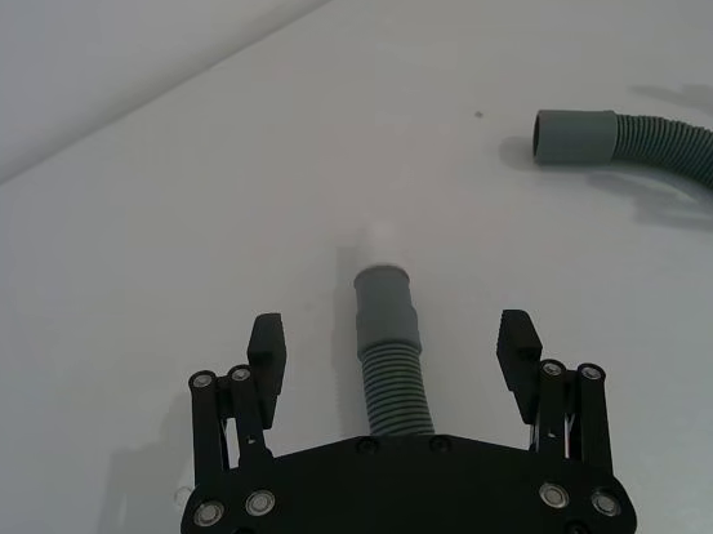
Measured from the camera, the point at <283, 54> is 34.9 cm away.
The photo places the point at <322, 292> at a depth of 24.3 cm.
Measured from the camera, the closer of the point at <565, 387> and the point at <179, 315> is the point at <565, 387>.
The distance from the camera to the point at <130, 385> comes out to 22.0 cm.
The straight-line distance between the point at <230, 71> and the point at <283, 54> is 3.8 cm.
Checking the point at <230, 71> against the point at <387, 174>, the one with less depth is the point at <387, 174>.
